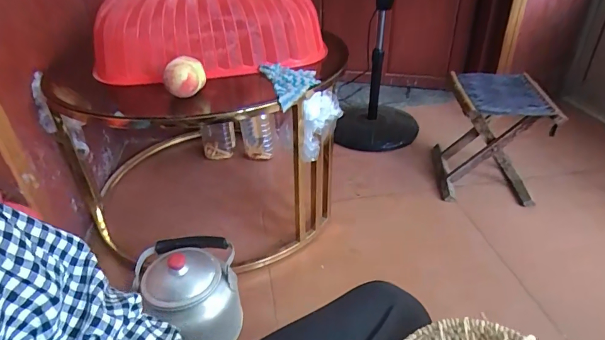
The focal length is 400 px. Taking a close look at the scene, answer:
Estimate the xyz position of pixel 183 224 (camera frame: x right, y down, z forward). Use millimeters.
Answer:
(-362, 167, 1200)

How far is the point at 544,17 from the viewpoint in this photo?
1.815m

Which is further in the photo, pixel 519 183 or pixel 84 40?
pixel 519 183

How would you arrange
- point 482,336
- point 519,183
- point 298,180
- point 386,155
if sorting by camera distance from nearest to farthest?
1. point 482,336
2. point 298,180
3. point 519,183
4. point 386,155

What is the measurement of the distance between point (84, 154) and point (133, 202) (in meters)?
0.251

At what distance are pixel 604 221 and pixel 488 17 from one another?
1147 millimetres

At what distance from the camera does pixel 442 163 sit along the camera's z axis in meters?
1.372

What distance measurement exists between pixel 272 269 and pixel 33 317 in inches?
31.01

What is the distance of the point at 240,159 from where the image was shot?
1.445 metres

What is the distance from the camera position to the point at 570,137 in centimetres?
135.4

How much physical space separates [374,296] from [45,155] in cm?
88.3

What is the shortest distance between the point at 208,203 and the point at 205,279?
0.479m

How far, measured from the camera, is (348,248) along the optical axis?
42.88 inches

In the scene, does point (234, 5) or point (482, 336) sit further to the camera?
point (234, 5)

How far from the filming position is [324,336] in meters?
0.403

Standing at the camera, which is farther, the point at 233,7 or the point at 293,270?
the point at 293,270

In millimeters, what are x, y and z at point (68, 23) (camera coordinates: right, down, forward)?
(-618, -388, 1042)

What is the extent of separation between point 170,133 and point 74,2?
21.11 inches

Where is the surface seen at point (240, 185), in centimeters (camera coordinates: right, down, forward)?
(-21.8, 5.6, 140.0)

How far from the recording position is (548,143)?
54.88 inches

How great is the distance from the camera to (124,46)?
84.9cm

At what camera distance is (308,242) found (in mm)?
1094

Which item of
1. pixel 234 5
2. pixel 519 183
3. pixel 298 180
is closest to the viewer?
pixel 234 5
